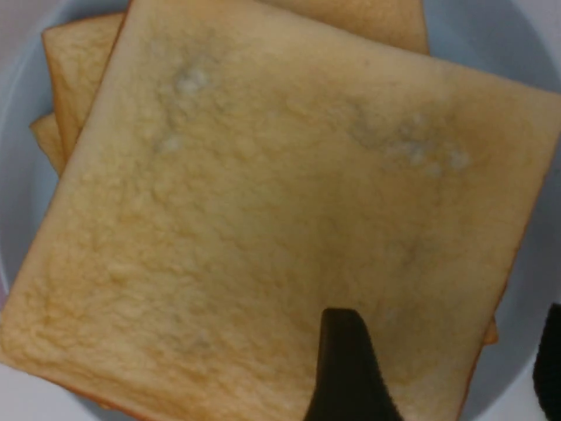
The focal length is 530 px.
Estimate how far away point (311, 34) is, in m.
0.14
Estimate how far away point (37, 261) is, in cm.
14.3
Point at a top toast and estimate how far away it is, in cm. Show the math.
Pixel: (267, 192)
Endpoints: (73, 155), (494, 309)
Size in pixels = sqrt((494 - 73)**2 + (309 - 155)**2) = 448 px
True size ~ 11.7 cm
Distance = focal length * true size / size in pixels = 530 * 11.7 / 448 = 13.8 cm
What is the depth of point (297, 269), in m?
0.14
